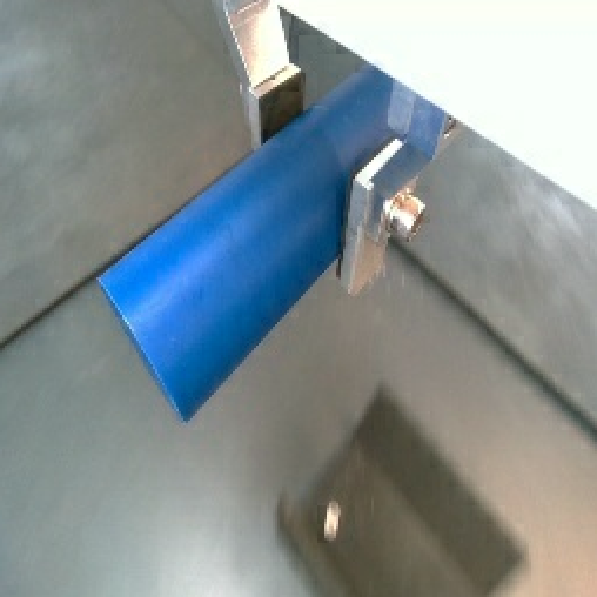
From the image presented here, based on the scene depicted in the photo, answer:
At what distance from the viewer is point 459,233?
0.344 metres

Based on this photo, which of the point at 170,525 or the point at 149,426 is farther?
the point at 149,426

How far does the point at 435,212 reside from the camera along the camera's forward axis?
1.161ft

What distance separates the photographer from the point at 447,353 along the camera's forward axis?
0.329m

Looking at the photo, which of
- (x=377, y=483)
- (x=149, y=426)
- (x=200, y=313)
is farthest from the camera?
(x=149, y=426)

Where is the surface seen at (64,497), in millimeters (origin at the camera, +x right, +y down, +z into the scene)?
(-174, 111, 267)

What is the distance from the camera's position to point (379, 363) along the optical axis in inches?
12.72

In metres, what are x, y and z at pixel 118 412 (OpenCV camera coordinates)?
(-0.147, 0.070, 0.297)

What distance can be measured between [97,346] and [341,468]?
0.740 feet

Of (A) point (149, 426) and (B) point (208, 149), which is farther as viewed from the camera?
(B) point (208, 149)

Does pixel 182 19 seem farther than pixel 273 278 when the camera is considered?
Yes

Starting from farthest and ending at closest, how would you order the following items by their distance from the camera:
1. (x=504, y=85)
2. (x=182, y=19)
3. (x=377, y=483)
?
1. (x=182, y=19)
2. (x=377, y=483)
3. (x=504, y=85)

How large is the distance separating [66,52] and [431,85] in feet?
1.201

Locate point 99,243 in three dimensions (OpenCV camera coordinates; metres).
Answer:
(-0.192, -0.040, 0.350)

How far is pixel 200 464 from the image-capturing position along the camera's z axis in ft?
0.922

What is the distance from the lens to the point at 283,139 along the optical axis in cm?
12.9

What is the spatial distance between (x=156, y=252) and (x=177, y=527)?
0.211 metres

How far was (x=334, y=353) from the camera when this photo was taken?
12.82 inches

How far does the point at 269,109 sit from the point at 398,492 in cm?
22.2

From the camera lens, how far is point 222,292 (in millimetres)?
106

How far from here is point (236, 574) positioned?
0.249m

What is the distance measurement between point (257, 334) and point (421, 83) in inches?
2.80

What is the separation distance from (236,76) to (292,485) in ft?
1.066
